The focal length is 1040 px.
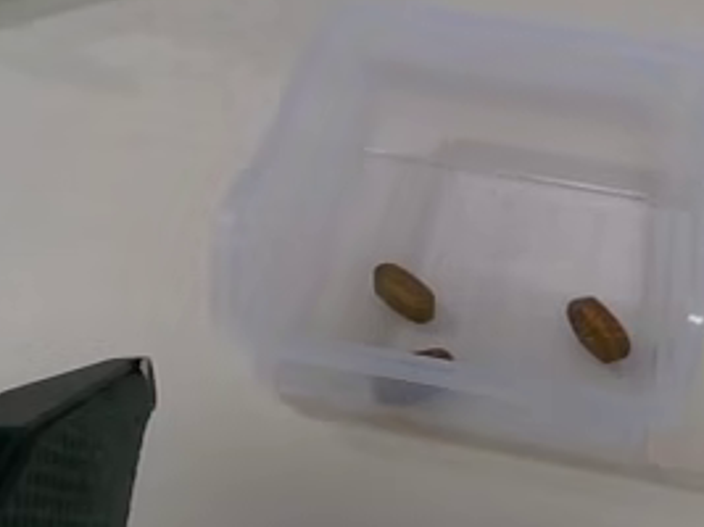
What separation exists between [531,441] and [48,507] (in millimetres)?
171

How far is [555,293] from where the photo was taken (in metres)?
0.270

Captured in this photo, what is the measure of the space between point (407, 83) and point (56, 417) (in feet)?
0.863

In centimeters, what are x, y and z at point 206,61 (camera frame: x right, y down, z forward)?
(-4.6, -6.5, 34.1)

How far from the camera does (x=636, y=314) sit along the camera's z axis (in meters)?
0.264

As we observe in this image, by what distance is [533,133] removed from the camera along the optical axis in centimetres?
31.6

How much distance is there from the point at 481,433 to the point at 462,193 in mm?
84

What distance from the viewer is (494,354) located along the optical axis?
25.5 cm

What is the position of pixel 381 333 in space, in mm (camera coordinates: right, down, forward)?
(7, 17, 260)

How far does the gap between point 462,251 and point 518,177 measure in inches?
1.38

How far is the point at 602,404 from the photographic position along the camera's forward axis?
9.57 inches

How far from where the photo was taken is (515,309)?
10.46 inches

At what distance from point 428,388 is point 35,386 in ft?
0.527

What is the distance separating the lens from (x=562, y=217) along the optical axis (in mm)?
291

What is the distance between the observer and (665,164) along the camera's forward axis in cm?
30.6

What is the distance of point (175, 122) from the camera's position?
0.319 meters

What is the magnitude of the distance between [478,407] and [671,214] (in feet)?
0.299

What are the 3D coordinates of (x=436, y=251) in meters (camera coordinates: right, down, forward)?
(0.023, -0.003, 0.281)
